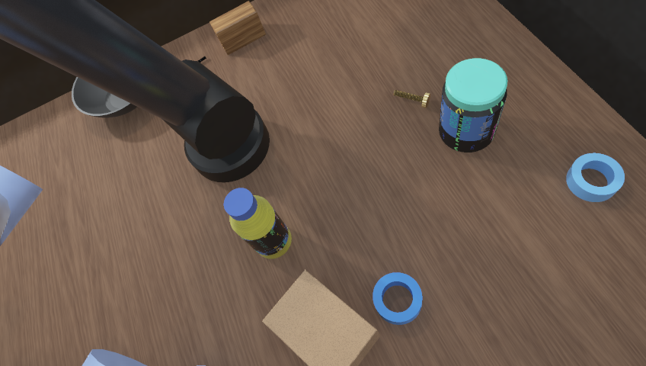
The distance between the lens and the bolt at (414, 97) is 22.0 inches.
The range from the camera to the block at (238, 27) is 25.3 inches.
The range from the camera to the jar at (471, 104) is 17.3 inches.
